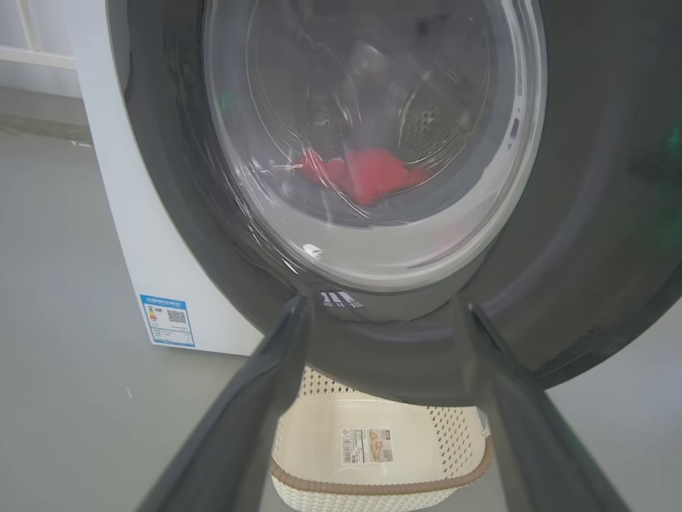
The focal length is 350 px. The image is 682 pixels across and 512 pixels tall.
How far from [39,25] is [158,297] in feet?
2.79

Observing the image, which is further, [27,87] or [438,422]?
[27,87]

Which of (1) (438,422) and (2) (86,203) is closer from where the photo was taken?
(1) (438,422)

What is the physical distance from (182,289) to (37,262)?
47.1 centimetres

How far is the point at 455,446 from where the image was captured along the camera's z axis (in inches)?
19.56

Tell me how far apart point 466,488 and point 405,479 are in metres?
0.10

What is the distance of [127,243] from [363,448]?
450mm

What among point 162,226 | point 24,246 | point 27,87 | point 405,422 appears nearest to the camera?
point 162,226

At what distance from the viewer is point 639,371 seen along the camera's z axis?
0.70m

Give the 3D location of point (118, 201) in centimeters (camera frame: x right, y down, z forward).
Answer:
(-26.8, -6.6, 44.3)

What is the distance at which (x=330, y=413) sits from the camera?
0.59m

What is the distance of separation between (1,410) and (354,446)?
53.0 cm

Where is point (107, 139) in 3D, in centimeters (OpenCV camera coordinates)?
(-24.7, -12.4, 38.6)

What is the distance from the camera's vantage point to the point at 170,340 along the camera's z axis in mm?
632

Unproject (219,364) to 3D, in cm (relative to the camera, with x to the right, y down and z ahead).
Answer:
(-21.2, 19.1, 64.4)

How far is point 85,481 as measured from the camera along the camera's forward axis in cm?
49.1

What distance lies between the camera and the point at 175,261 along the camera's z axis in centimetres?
50.3

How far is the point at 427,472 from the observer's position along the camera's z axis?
51.8 centimetres

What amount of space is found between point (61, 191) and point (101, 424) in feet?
2.28

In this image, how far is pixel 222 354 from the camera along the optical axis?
66.3 centimetres

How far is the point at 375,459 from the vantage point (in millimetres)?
533

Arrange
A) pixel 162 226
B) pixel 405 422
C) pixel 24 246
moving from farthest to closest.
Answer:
pixel 24 246, pixel 405 422, pixel 162 226

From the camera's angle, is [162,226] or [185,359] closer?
[162,226]
